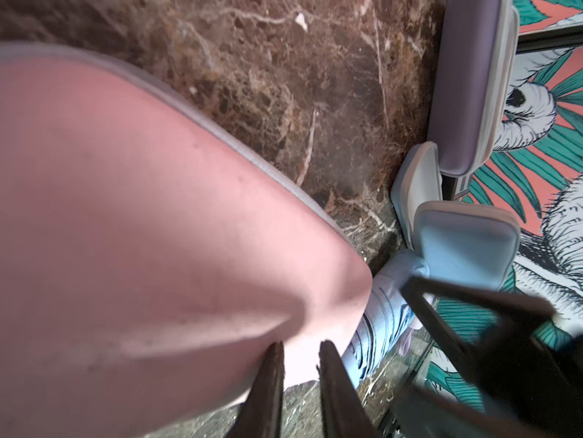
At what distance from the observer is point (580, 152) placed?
0.526 metres

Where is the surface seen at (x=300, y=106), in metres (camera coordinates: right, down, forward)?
(0.005, -0.059, 0.136)

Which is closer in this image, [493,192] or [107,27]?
[107,27]

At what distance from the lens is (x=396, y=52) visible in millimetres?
202

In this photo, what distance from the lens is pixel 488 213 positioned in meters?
0.188

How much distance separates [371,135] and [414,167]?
67 mm

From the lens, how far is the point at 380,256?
0.899 feet

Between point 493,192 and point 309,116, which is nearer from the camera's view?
point 309,116

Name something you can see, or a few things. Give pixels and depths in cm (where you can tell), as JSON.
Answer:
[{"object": "open lilac sleeve", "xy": [469, 94], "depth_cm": 22.9}, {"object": "light blue umbrella", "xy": [382, 322], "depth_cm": 22.4}, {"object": "pink shell", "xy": [125, 227]}, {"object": "blue sleeve", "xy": [461, 247], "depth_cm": 21.8}]

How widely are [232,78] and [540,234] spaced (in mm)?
786

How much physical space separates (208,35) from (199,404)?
0.122 m

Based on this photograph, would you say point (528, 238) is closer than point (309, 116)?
No

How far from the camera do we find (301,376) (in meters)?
0.117

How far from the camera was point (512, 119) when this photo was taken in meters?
0.602

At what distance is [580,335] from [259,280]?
0.188 m

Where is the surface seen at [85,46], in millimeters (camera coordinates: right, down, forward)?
(-59, -46, 70)

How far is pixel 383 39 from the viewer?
0.183 meters

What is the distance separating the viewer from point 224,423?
14.8cm
